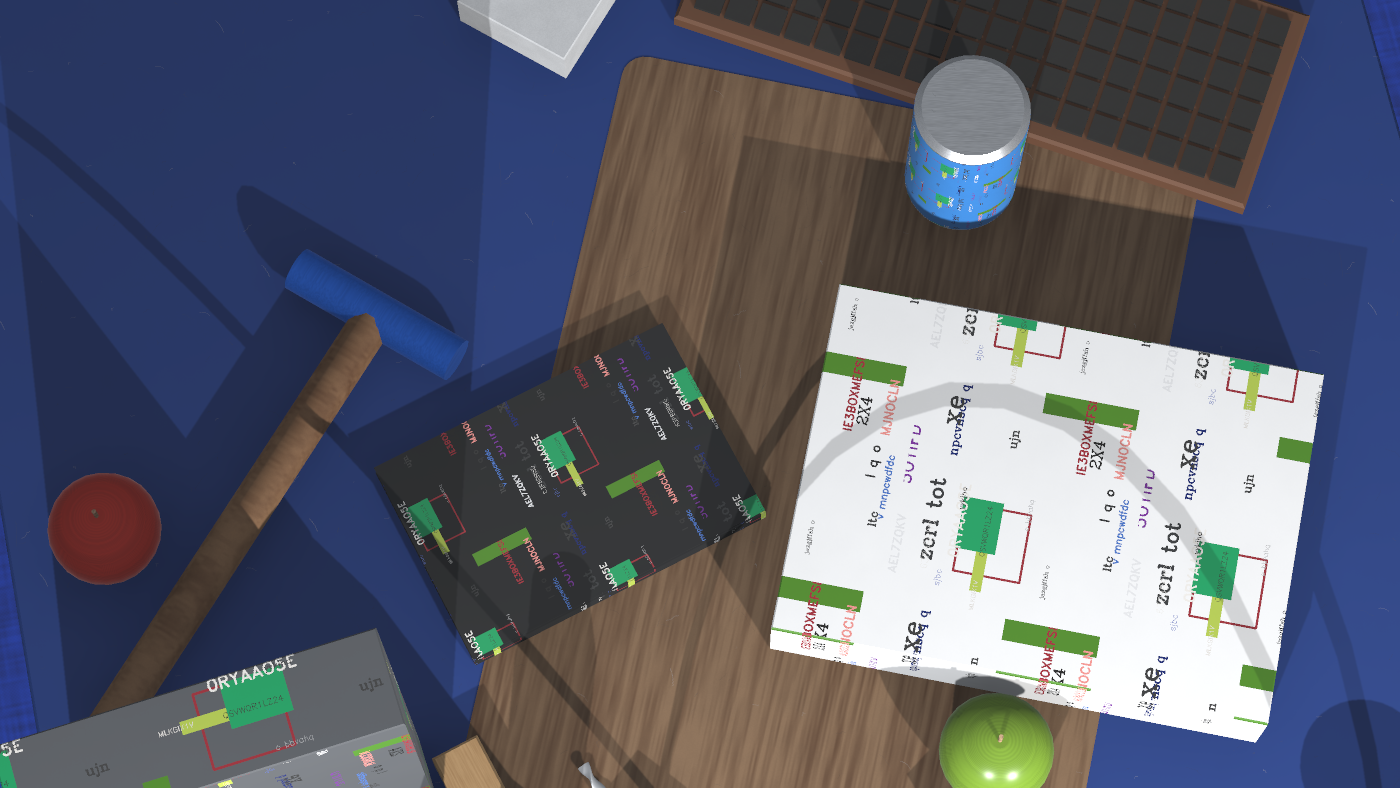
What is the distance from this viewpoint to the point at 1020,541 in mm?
2163

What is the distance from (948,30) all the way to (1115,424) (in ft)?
0.90

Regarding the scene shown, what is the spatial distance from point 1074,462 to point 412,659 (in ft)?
1.29

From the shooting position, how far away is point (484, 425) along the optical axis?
222.6cm

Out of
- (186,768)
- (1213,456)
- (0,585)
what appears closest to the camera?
(186,768)

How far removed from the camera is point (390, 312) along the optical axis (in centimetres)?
223.1

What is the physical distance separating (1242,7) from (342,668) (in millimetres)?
731

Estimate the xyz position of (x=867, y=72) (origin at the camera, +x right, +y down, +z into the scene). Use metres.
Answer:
(0.100, -0.191, 2.285)

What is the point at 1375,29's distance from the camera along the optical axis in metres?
3.18

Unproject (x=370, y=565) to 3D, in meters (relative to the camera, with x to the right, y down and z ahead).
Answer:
(-0.190, 0.099, 2.216)

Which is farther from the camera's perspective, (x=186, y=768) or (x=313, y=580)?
(x=313, y=580)

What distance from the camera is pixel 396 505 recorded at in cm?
221.2

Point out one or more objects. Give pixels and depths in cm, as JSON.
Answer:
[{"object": "box", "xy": [1049, 513], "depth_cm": 216.7}, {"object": "can", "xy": [966, 142], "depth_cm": 215.7}]

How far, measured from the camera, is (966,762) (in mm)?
2128

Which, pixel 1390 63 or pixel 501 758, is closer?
pixel 501 758

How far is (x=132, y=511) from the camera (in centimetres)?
217.0

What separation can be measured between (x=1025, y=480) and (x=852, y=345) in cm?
12.6

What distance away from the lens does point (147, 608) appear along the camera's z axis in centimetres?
220.9
